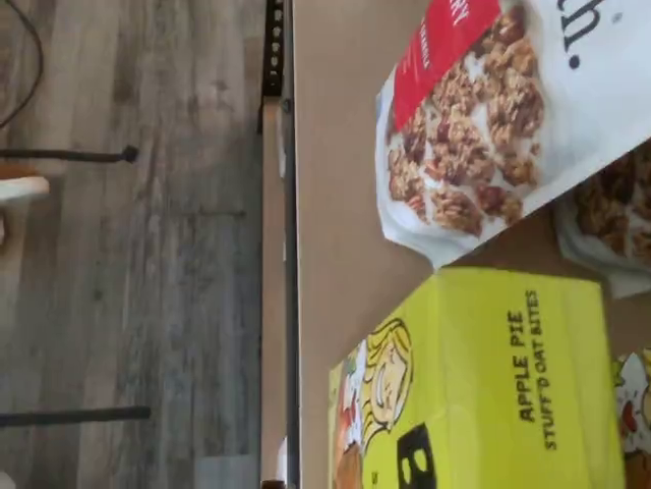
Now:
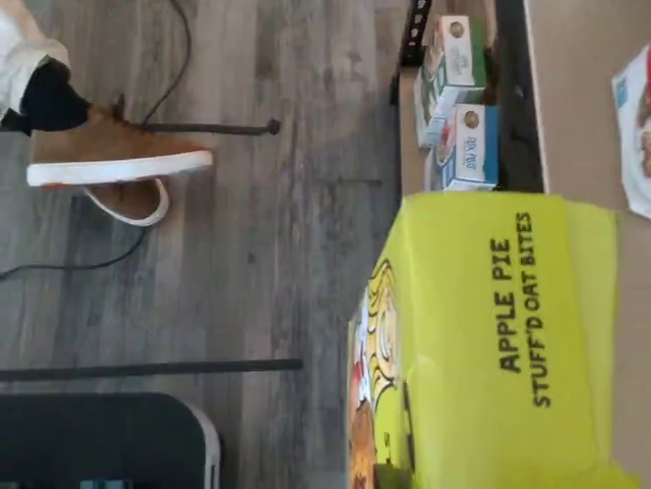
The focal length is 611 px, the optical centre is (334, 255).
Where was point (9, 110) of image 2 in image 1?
out of view
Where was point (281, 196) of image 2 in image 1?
[135, 227]
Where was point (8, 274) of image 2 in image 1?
out of view
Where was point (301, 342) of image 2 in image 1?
[150, 387]
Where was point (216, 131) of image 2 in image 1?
[65, 158]
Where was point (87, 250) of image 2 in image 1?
out of view
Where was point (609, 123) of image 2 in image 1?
[371, 144]
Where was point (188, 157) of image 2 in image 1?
[17, 184]
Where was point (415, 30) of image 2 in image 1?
[274, 58]
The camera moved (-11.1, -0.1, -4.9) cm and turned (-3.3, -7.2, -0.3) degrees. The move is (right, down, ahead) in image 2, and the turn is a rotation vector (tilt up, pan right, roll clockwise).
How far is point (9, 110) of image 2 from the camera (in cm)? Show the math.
Match in image 1: out of view, so can't triangulate
Depth by eye: about 104.0 cm
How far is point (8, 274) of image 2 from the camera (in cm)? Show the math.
Match in image 1: out of view, so can't triangulate
Depth by eye: about 111.1 cm
